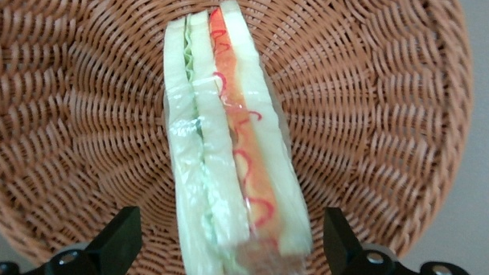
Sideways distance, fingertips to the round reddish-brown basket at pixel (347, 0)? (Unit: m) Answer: My estimate is 0.071 m to the right.
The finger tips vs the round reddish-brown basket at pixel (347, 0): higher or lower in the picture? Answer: In the picture, the finger tips appear lower than the round reddish-brown basket at pixel (347, 0).
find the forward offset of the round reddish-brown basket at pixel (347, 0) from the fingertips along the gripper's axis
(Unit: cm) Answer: Estimated 5.9 cm.
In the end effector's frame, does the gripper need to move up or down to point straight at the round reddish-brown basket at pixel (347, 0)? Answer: The gripper should go up.
